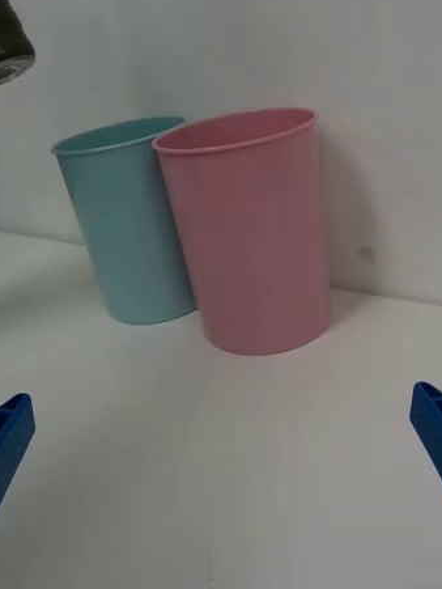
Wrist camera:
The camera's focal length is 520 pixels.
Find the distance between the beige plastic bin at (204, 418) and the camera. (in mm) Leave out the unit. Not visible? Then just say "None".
None
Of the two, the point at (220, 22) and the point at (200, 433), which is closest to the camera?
point at (200, 433)
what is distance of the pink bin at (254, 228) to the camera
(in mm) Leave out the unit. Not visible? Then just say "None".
466
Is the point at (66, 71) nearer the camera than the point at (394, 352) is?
no
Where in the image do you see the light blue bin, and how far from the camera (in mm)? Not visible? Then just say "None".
(128, 220), 565 millimetres
